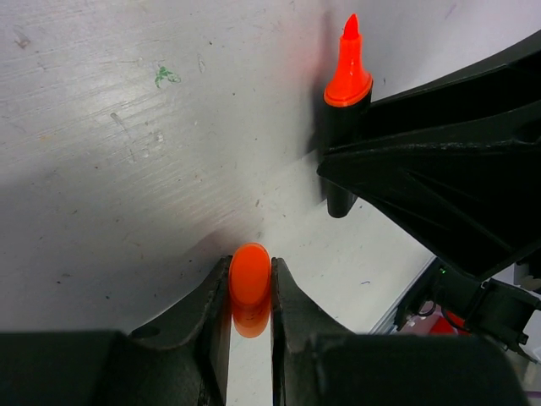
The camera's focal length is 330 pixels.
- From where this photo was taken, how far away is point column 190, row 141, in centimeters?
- 10.9 centimeters
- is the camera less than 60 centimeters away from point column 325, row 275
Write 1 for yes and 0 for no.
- 1
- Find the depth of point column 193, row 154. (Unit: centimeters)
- 11.2 centimeters
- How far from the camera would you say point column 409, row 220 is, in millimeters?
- 137 millimeters
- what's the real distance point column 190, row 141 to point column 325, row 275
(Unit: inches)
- 6.4 inches
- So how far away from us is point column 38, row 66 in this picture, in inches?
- 2.9 inches
